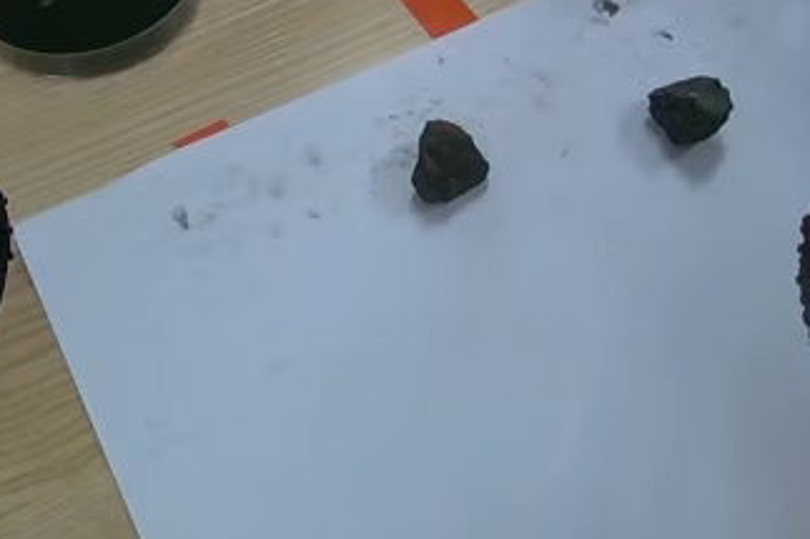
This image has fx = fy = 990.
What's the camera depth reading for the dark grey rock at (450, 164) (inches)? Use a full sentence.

As far as I can tell, the dark grey rock at (450, 164) is 12.5 in from the camera.

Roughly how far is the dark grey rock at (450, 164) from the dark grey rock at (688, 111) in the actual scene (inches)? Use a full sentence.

The actual distance between the dark grey rock at (450, 164) and the dark grey rock at (688, 111) is close to 3.2 in.

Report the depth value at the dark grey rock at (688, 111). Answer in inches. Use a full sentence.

Along the camera's viewing axis, the dark grey rock at (688, 111) is 12.7 in out.

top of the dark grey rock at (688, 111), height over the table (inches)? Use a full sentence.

The top of the dark grey rock at (688, 111) is 0.7 in above the table.

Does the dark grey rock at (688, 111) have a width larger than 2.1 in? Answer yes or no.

No

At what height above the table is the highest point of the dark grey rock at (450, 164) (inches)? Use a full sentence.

The top of the dark grey rock at (450, 164) is 0.7 in above the table.

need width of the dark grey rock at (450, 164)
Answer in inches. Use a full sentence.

The dark grey rock at (450, 164) has a width of 1.0 in.

